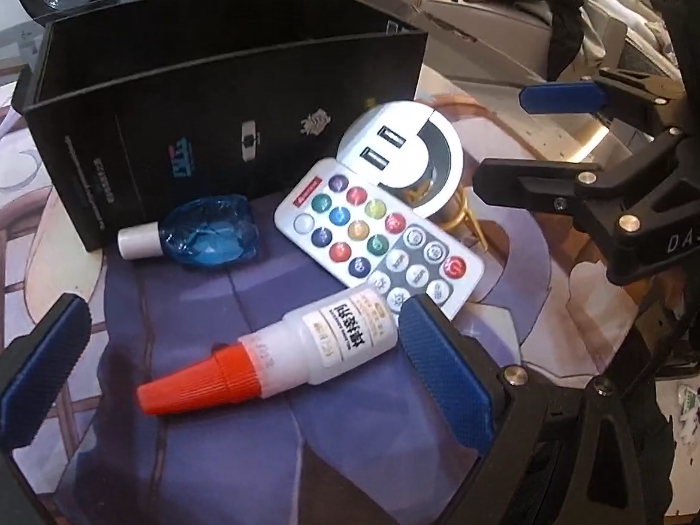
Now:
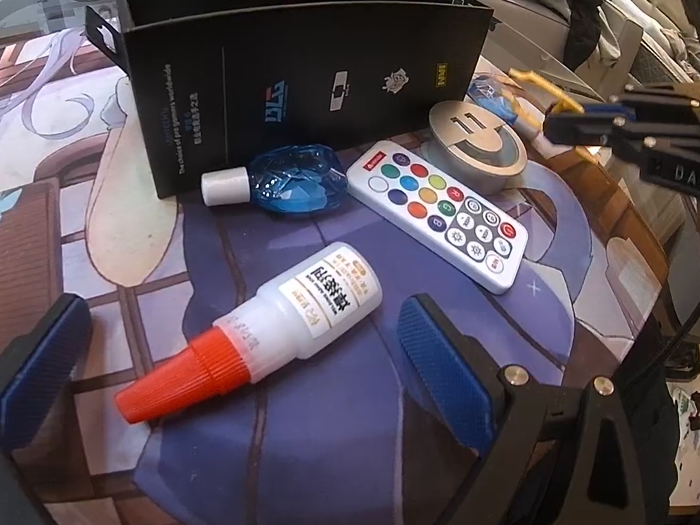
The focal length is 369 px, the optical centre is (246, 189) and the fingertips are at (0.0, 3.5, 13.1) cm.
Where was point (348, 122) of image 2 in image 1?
[268, 166]
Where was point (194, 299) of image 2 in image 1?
[108, 347]
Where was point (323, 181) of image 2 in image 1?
[235, 232]
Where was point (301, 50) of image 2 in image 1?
[199, 106]
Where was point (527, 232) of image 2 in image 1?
[482, 265]
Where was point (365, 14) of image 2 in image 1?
[266, 61]
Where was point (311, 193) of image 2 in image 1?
[219, 246]
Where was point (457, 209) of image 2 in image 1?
[391, 245]
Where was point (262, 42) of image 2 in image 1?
[156, 105]
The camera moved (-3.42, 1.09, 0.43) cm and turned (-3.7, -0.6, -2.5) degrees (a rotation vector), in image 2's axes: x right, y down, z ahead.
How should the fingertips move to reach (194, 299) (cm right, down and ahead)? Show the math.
Same point in image 1: (108, 347)
Lens distortion: too large to triangulate
Estimated depth ≈ 12.2 cm
Right of the camera ≈ -1.8 cm
Down from the camera ≈ 3.8 cm
From the fingertips = (right, down, depth) − fingertips = (-1.8, 3.8, 12.2) − (0.0, 3.5, 13.1) = (-1.8, 0.3, -0.9) cm
Would closing now pinch that exact spot? yes
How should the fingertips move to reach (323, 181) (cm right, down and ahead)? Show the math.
Same point in image 1: (235, 232)
Lens distortion: small
Without the rotation = (235, 232) rotated by (3.7, 0.6, 2.5) degrees = (238, 208)
Disparity in x = 238 − 323 = -85 px
Pixels from centre = 238 − 246 = -8 px
Depth = (focal length × move right − pixels from centre × move ahead) / disparity = (369 × (-3.42) − (-8) × 0.43) / (-85) = (-1261.98 − (-3.44)) / (-85) = -1258.54 / (-85) = 14.8 cm
Right of the camera = (x − centre x) × depth / focal length = (323 − 246) × 14.8 / 369 = 3.1 cm
Down from the camera = (y − centre y) × depth / focal length = (181 − 189) × 14.8 / 369 = -0.3 cm
From the fingertips = (right, down, depth) − fingertips = (3.1, -0.3, 14.8) − (0.0, 3.5, 13.1) = (3.1, -3.8, 1.7) cm
Would closing now pinch that exact spot? no
